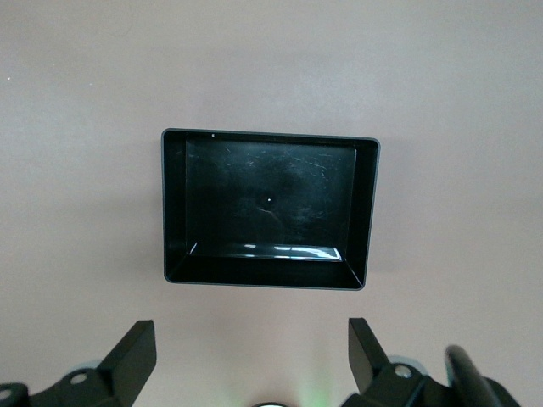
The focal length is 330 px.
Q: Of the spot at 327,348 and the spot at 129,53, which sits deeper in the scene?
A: The spot at 327,348
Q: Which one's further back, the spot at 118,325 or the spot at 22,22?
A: The spot at 118,325
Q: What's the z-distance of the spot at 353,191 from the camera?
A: 588 mm
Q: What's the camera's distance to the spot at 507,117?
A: 563 mm
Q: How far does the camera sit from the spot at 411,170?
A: 584 mm
